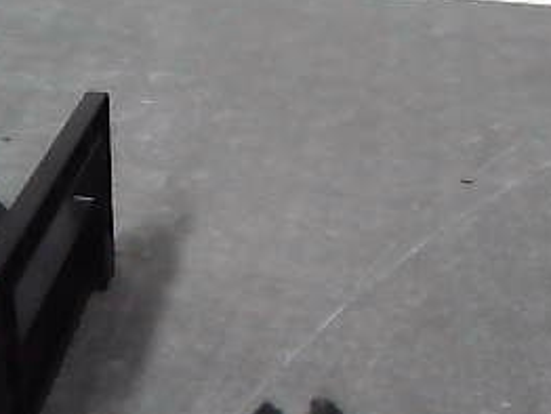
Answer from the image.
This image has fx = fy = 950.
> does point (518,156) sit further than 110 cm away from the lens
No
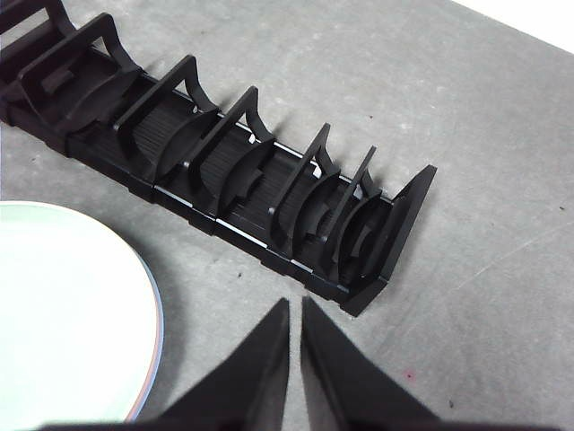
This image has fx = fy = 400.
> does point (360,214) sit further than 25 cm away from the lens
Yes
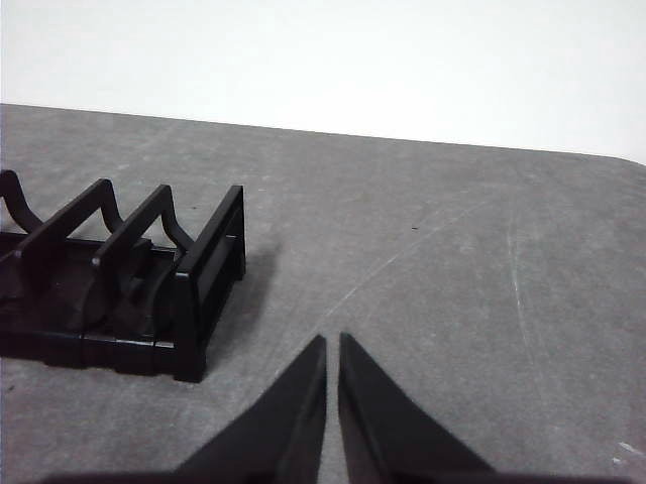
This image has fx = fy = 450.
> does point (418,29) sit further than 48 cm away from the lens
Yes
